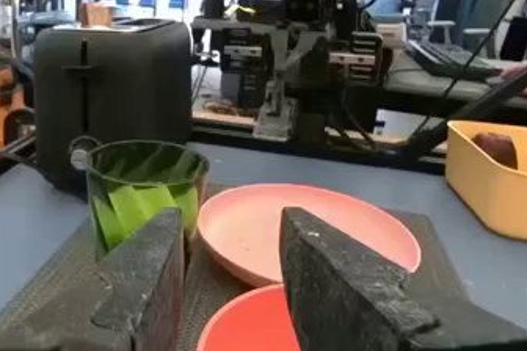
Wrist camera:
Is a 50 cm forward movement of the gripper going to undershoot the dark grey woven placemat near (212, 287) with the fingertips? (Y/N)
N
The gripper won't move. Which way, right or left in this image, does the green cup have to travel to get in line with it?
right
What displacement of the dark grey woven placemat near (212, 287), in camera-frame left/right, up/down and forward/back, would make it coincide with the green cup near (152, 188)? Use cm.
left: 4.2 cm, up: 8.6 cm, back: 8.2 cm
